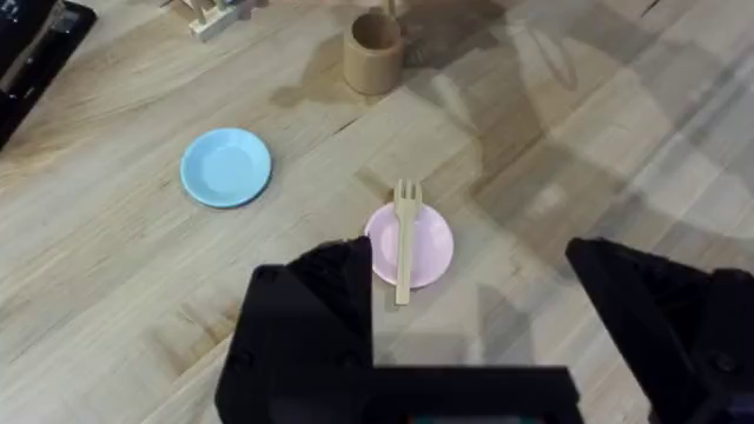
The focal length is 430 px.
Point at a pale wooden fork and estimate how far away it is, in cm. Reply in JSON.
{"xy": [404, 239], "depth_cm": 37.5}
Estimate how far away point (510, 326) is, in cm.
36.5
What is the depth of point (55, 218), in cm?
36.9
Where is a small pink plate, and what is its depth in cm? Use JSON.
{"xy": [427, 246], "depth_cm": 37.9}
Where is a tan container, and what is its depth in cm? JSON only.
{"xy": [374, 53], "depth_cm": 38.5}
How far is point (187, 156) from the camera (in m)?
0.387
